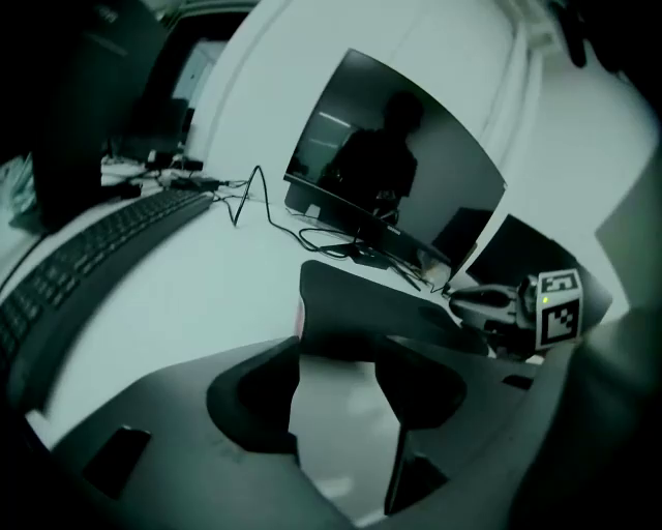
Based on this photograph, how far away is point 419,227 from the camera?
40.4 centimetres

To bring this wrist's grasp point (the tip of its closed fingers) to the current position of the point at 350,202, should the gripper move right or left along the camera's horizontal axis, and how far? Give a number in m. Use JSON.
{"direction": "right", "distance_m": 0.030}

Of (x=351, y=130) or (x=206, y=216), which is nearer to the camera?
(x=206, y=216)

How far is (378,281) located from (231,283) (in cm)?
30.6

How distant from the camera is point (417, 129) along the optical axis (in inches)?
10.84

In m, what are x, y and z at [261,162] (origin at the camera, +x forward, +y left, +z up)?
(0.470, 0.261, 0.363)

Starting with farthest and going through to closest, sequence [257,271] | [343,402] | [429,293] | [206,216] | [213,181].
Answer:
[429,293] → [213,181] → [206,216] → [257,271] → [343,402]

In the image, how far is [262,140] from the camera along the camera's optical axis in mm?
433

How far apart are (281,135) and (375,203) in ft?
1.344

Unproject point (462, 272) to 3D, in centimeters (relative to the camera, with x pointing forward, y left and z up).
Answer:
(67.7, -66.4, -4.7)

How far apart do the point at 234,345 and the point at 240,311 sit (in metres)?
0.039

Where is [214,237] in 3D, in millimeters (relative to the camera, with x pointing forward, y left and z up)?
(214, 193, 42)

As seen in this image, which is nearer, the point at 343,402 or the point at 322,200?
the point at 343,402

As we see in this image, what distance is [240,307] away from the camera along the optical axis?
148mm

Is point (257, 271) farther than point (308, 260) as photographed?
No

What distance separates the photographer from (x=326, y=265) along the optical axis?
0.995 ft

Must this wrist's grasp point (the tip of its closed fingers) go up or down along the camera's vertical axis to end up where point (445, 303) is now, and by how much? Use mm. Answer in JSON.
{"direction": "down", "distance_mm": 90}

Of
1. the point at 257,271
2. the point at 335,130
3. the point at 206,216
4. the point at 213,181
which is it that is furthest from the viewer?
the point at 213,181

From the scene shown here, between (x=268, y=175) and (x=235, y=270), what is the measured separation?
46.4 centimetres

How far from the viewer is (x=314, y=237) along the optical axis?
395mm

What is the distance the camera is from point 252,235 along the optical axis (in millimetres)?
272

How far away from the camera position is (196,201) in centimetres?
22.8

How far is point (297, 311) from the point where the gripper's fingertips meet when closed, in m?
0.091

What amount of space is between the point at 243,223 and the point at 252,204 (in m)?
0.141

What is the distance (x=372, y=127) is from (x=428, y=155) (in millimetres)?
154

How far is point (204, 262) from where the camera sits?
16.6 cm

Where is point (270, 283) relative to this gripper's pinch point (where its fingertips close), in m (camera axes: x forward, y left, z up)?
(0.090, 0.094, 0.027)
